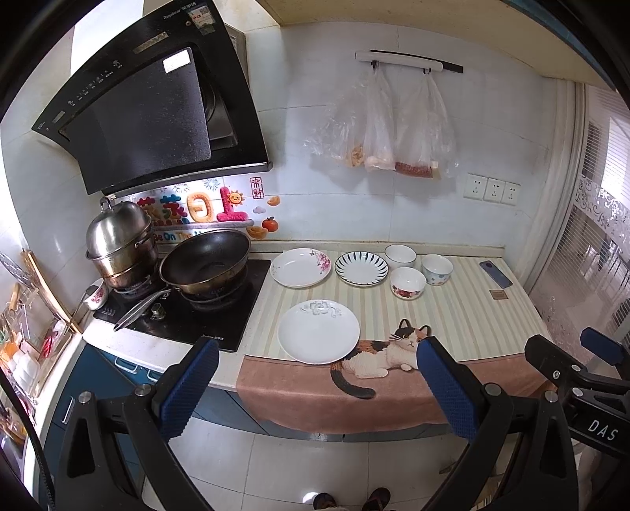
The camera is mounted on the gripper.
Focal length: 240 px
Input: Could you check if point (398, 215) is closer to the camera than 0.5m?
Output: No.
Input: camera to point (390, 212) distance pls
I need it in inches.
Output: Approx. 31in.
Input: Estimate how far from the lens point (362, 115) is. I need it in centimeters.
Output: Approx. 55cm.
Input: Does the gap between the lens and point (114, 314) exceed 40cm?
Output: Yes.
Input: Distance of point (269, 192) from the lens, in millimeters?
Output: Approx. 794mm.
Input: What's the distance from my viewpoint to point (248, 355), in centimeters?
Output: Approx. 57cm.
